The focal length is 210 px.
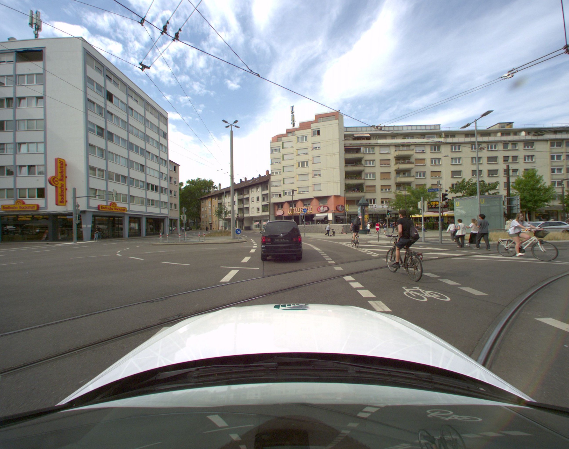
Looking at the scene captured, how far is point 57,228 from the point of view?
27.2 meters

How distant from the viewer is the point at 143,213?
3638 cm

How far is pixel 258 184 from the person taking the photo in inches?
2277

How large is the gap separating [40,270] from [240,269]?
22.3ft

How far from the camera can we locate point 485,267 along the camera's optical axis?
22.3 feet

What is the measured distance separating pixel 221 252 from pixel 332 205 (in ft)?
109

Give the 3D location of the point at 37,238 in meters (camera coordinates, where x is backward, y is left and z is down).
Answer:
(-28.38, 33.50, 2.05)

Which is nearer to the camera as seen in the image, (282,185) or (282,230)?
(282,230)

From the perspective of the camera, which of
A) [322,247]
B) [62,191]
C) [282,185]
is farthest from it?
[282,185]

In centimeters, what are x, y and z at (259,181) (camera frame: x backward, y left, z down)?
(-5669, 765, -1097)

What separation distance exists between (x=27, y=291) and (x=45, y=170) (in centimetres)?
3279

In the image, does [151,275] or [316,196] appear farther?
[316,196]

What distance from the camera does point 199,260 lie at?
30.4ft

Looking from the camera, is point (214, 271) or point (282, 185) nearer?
point (214, 271)

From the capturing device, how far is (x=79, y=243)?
77.0ft

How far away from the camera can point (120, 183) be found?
104 ft

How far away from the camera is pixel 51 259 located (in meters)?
9.97

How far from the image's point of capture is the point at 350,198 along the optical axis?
47187 millimetres

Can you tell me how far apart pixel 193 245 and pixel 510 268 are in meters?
19.4

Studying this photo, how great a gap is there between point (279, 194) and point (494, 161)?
47002 millimetres

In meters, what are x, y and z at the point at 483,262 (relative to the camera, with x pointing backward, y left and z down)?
(-7.75, -7.08, 1.40)

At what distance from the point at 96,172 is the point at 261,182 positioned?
3423 centimetres

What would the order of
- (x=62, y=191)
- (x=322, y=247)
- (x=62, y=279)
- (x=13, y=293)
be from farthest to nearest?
(x=62, y=191)
(x=322, y=247)
(x=62, y=279)
(x=13, y=293)
